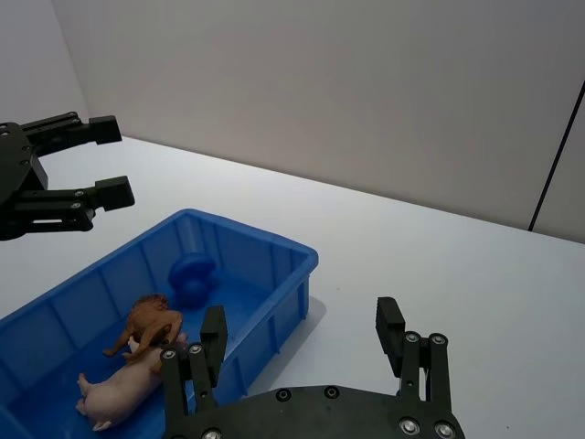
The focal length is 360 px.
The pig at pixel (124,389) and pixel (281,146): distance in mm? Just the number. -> 454
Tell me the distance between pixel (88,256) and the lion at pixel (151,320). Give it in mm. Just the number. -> 228
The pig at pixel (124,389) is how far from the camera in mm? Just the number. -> 268
